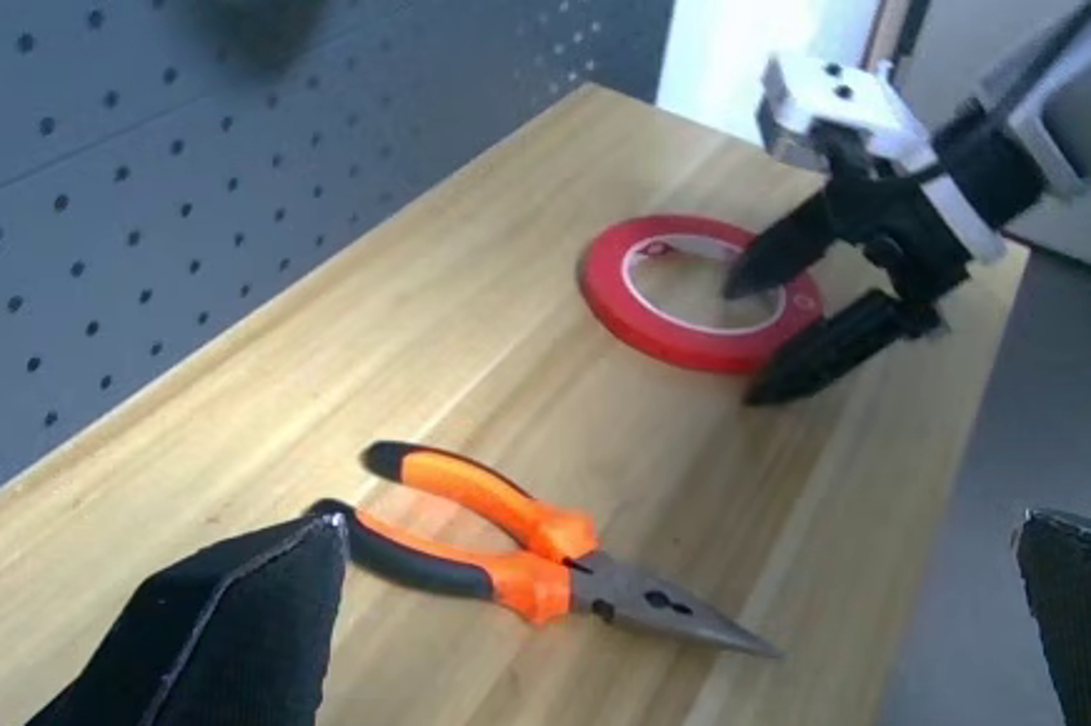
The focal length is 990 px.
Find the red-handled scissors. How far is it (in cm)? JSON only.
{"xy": [556, 577], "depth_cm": 32.9}
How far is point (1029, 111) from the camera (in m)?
0.366
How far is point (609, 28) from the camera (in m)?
0.641
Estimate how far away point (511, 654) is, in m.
0.330
